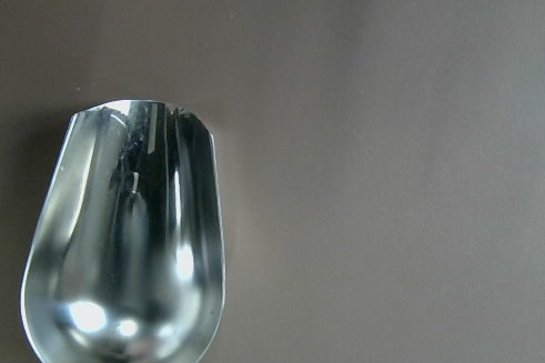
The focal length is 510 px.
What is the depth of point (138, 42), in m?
0.268
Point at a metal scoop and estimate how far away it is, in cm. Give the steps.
Location: (122, 289)
Opposite edges: (27, 267), (220, 315)
Span in pixels = sqrt((220 - 27)**2 + (315 - 267)**2) = 199 px
Real span ~ 9.7 cm
Depth = focal length * real span / span in pixels = 510 * 9.7 / 199 = 24.9 cm
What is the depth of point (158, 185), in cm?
26.4
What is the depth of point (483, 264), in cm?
30.4
